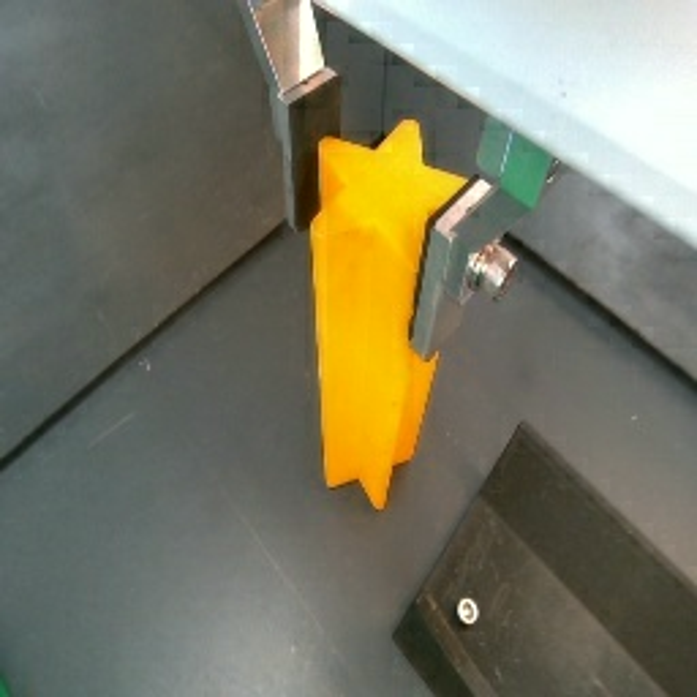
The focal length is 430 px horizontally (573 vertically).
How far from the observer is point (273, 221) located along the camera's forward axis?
1.088 ft

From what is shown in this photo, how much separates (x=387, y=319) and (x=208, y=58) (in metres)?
0.230

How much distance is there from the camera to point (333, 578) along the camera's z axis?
0.230 meters

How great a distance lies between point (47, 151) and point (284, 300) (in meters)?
0.158

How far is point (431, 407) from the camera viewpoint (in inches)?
10.85

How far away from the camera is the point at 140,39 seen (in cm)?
27.1

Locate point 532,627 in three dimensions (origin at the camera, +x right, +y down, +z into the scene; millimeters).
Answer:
(98, 105, 215)

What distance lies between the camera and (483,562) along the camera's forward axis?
22.8 centimetres

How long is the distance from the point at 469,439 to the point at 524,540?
5.4 centimetres

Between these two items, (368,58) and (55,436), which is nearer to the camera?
(55,436)

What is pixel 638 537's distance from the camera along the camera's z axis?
0.674 feet

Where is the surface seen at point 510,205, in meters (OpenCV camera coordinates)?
(0.040, -0.026, 0.100)

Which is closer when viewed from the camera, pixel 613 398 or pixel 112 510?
pixel 112 510

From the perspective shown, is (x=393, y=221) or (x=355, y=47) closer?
(x=393, y=221)

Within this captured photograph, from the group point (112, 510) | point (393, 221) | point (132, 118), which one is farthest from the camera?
point (132, 118)

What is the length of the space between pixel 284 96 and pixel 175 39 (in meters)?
0.196

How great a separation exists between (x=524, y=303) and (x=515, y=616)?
0.548ft

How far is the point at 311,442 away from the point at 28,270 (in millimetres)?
183

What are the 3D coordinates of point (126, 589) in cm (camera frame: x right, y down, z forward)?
(-11.4, 9.5, 22.6)

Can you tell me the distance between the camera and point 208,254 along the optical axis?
12.00 inches

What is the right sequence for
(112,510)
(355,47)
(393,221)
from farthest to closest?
1. (355,47)
2. (112,510)
3. (393,221)

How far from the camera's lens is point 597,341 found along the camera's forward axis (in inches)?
11.78

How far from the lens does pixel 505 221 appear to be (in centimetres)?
10.1
